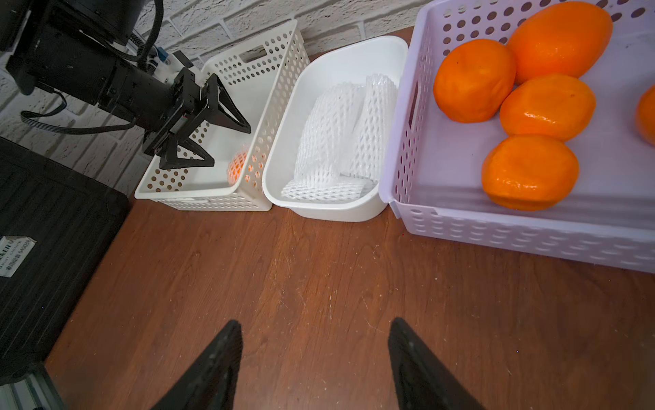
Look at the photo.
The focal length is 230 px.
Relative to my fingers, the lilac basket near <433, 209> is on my right.
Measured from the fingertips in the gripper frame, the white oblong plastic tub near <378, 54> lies 3 in right, 5 in up and 12 in forward.
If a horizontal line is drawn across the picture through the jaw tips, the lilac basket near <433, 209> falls above it.
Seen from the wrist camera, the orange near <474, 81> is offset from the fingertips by 6 in right.
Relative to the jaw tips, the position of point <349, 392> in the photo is lower.
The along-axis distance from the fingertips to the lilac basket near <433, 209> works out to 3 in.
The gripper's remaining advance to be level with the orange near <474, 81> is 7 in.
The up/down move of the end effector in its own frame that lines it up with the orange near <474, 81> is 3 in up.
